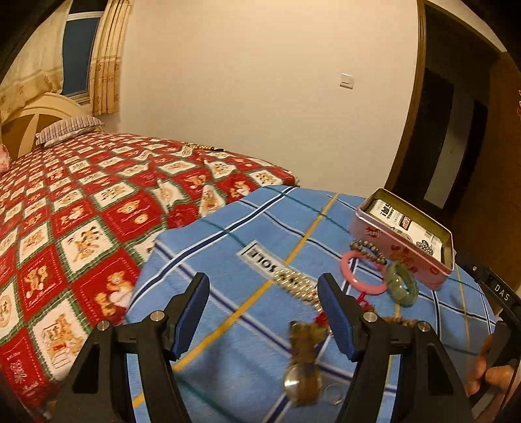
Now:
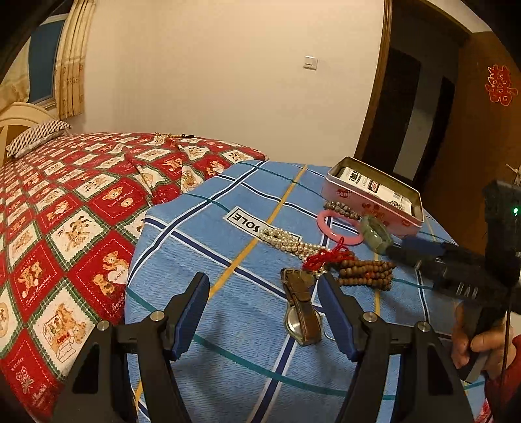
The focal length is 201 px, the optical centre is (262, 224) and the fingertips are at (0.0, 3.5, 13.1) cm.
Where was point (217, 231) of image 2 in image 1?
[228, 270]
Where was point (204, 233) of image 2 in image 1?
[212, 270]
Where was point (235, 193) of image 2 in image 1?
[255, 223]
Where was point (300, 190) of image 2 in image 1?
[327, 224]
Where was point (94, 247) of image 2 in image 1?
[101, 263]
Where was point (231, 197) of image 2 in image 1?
[250, 228]
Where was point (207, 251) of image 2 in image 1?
[213, 292]
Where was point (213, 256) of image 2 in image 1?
[218, 299]
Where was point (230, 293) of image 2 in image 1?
[230, 342]
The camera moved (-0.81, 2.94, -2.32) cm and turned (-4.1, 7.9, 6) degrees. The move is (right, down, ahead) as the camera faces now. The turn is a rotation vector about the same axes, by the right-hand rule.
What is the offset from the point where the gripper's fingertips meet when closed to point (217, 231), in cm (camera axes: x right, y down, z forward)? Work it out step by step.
Match in image 1: (228, 270)
Lens distortion: small
Without the rotation = (228, 270) rotated by (4.1, -7.9, -6) degrees = (204, 261)
Disparity in y = 261 - 231 = 30 px
Pixels from centre = 261 - 224 = 37 px
Depth = (focal length * move down - pixels from centre * move ahead) / disparity = (201 * 2.94 - 37 * (-2.32)) / 30 = (590.94 - (-85.84)) / 30 = 676.78 / 30 = 22.6 cm
Right of the camera = (x - centre x) * depth / focal length = (217 - 262) * 22.6 / 201 = -5.1 cm
Down from the camera = (y - centre y) * depth / focal length = (231 - 224) * 22.6 / 201 = 0.8 cm
Offset = (right, down, depth) - fingertips = (-5.1, 0.8, 22.6) - (0.0, 3.5, 13.1) = (-5.1, -2.7, 9.5) cm
Between the fingers? no
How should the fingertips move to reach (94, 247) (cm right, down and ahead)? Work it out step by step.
Match in image 1: (101, 263)
Lens distortion: noticeable, but triangulation still works here
Without the rotation = (101, 263) rotated by (4.1, -7.9, -6) degrees = (58, 272)
Disparity in x = 58 - 94 = -36 px
Pixels from centre = 58 - 262 = -204 px
Depth = (focal length * move right - pixels from centre * move ahead) / disparity = (201 * (-0.81) - (-204) * (-2.32)) / (-36) = (-162.81 - 473.28) / (-36) = -636.09 / (-36) = 17.7 cm
Right of the camera ≈ -20.3 cm
Down from the camera ≈ 2.8 cm
Offset = (right, down, depth) - fingertips = (-20.3, 2.8, 17.7) - (0.0, 3.5, 13.1) = (-20.3, -0.7, 4.6) cm
Between the fingers? no
